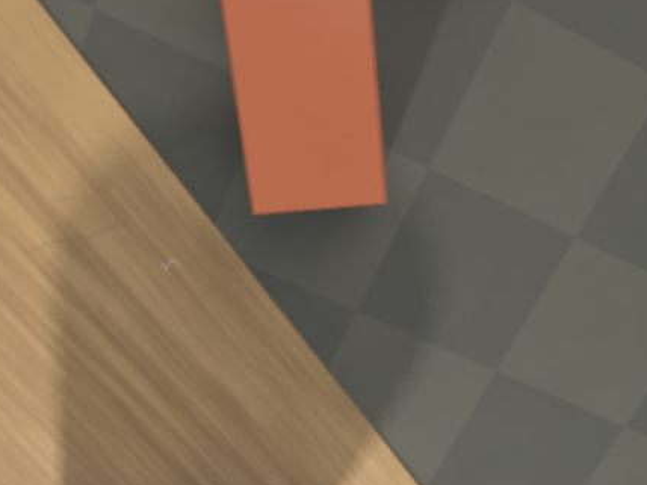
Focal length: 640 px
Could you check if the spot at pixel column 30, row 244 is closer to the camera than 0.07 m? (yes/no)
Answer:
No
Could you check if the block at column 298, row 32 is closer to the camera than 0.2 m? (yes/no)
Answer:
Yes
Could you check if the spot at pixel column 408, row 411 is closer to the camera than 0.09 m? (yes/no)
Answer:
No
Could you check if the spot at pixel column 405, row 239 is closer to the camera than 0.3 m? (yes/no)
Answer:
Yes
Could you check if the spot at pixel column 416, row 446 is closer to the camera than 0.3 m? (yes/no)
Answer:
Yes
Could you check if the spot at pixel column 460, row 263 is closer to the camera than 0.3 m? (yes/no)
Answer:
Yes
